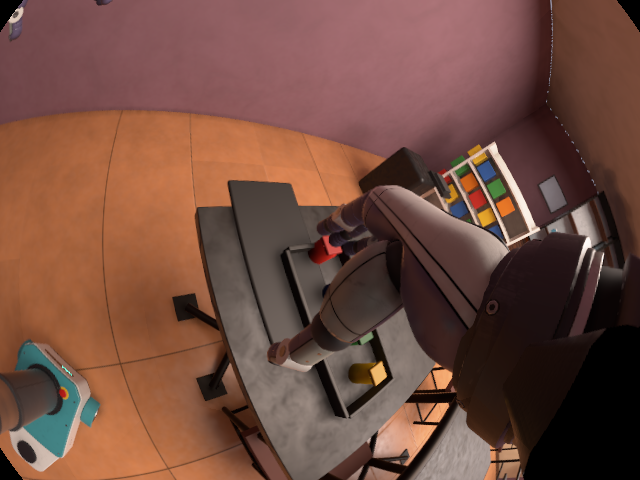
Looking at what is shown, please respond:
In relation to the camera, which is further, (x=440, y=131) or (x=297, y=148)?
(x=440, y=131)

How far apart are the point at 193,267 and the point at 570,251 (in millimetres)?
1245

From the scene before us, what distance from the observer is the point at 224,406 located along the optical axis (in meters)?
0.835

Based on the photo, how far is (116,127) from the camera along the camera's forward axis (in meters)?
0.961

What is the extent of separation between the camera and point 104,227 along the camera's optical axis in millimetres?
795

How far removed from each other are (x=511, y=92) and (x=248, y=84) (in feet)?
11.614

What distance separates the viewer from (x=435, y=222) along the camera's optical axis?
0.072m

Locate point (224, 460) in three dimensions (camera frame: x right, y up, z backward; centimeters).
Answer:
(-46.4, -107.1, -67.8)

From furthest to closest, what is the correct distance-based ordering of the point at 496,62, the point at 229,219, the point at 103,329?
the point at 496,62
the point at 103,329
the point at 229,219

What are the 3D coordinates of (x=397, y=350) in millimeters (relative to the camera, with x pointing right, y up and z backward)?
(179, -255, -468)

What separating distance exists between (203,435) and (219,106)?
2.095 m

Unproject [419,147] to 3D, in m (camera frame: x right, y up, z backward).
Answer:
(1.525, 1.418, -3.105)

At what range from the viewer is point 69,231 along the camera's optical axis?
649 mm

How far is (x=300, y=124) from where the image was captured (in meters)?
1.993

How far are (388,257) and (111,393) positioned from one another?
1.227m

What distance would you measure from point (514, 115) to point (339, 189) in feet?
12.530

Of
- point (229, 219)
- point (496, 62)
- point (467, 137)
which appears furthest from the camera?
point (467, 137)

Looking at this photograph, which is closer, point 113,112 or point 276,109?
point 113,112

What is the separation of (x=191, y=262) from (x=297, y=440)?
1.028 m

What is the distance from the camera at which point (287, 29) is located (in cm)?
102.2

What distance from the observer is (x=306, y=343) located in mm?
104

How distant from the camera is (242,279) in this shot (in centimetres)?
33.0

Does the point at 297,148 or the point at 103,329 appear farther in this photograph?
the point at 297,148
